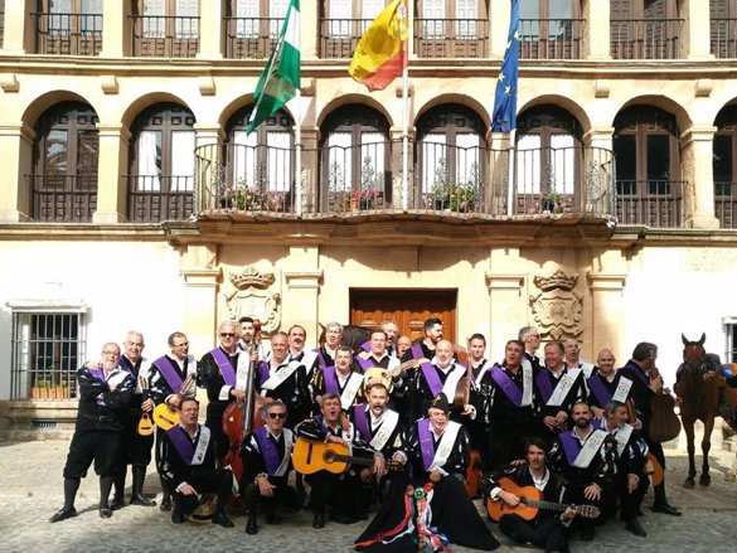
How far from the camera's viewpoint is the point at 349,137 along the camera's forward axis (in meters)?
16.6

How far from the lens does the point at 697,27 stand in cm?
1592

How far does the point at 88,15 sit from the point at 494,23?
818 cm

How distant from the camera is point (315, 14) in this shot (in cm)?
1617

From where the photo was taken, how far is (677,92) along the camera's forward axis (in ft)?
52.2

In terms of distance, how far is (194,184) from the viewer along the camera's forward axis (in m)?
15.6

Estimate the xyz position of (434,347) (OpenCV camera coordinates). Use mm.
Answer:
(819, 882, 10239)

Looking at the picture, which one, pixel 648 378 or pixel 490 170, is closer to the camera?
pixel 648 378

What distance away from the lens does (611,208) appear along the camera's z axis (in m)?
15.0

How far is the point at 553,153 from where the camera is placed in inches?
650

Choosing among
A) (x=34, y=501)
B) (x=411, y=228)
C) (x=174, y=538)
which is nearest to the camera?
(x=174, y=538)

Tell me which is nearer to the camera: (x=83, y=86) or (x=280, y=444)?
(x=280, y=444)

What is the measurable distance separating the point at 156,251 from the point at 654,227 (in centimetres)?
955

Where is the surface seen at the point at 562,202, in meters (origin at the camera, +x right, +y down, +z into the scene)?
(3.63, -1.39, 15.32)

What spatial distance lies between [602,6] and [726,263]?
5.49 m

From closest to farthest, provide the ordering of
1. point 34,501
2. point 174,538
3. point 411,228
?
point 174,538 < point 34,501 < point 411,228

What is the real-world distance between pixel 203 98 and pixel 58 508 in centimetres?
917

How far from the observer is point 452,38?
16.5m

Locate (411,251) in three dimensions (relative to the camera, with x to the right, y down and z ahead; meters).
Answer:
(0.80, -0.47, 15.22)

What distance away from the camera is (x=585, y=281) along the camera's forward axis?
50.2 feet

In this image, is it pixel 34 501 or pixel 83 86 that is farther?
pixel 83 86

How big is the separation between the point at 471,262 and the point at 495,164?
203 cm

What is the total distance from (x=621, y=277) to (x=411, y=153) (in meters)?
4.59
